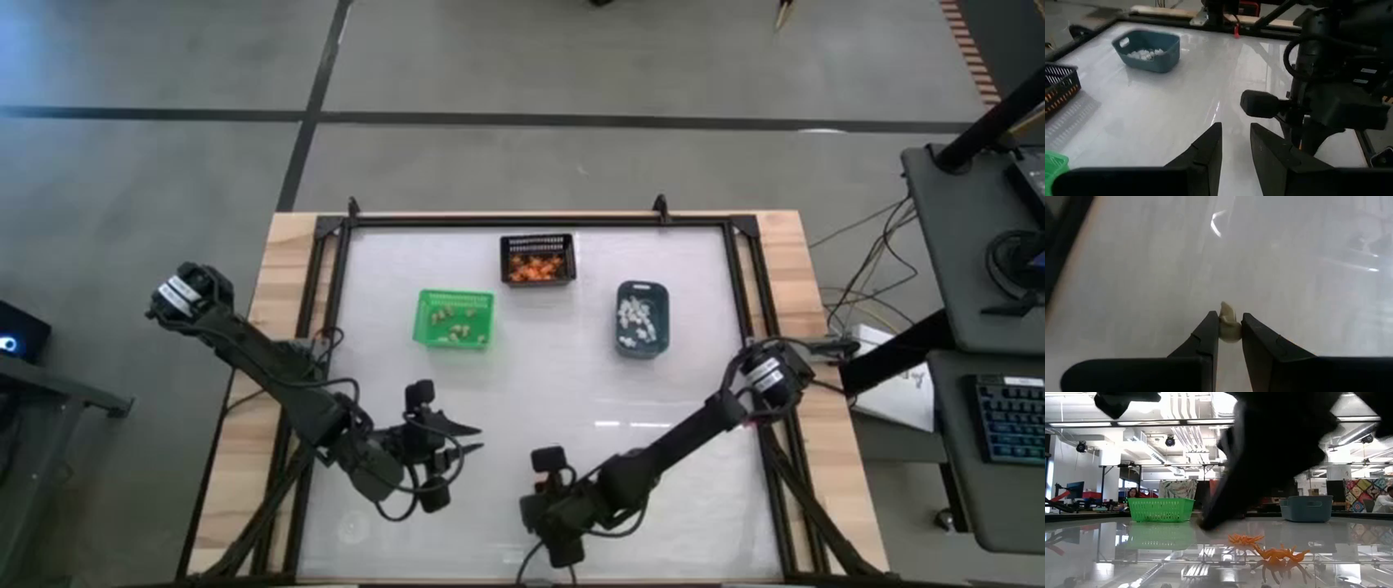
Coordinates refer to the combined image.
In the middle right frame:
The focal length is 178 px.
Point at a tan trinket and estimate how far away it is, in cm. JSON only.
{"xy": [1227, 325], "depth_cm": 10.1}
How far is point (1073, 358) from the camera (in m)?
0.112
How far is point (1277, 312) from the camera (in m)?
0.136
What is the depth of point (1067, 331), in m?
0.116
